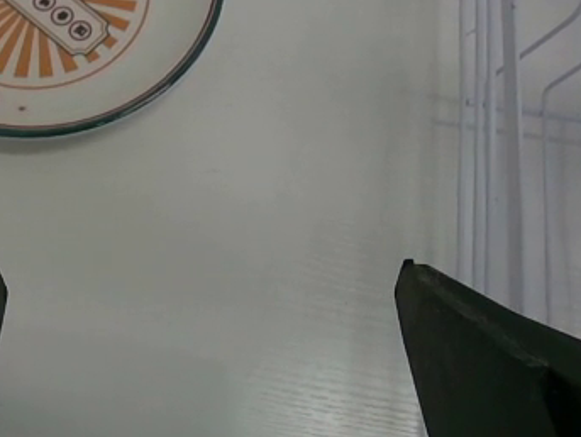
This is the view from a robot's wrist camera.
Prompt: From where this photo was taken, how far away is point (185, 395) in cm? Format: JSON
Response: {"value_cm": 31}

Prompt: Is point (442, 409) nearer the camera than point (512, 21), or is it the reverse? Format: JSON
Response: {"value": "point (442, 409)"}

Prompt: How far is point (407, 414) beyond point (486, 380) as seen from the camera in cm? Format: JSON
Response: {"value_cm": 22}

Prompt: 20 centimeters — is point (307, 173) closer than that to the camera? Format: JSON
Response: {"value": false}

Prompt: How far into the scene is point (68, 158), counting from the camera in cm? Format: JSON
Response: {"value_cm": 34}

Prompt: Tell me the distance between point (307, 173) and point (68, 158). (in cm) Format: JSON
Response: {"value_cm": 13}

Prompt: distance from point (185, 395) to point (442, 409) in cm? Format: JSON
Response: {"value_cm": 21}

